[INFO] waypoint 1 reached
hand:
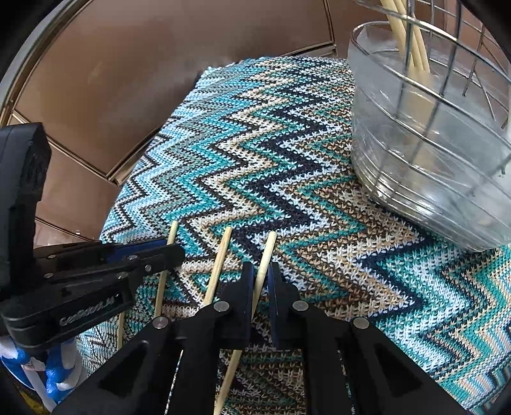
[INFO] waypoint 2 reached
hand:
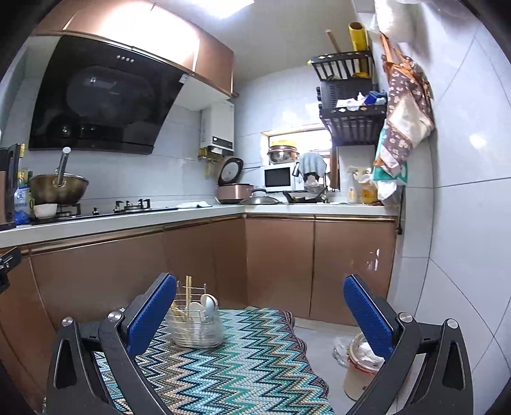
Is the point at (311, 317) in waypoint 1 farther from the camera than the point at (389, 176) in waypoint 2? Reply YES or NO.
NO
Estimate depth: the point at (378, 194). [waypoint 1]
0.107 m
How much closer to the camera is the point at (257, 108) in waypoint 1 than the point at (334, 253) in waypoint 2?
0.840 m
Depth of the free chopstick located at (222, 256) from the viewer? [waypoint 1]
0.136 m
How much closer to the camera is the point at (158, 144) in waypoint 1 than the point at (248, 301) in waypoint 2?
1.108 m
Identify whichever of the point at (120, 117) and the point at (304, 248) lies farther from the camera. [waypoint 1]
the point at (120, 117)
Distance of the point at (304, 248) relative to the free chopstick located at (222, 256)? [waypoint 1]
0.057 m
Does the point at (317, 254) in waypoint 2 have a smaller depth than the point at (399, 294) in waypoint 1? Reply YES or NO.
NO
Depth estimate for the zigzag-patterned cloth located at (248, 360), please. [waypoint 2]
0.386 m
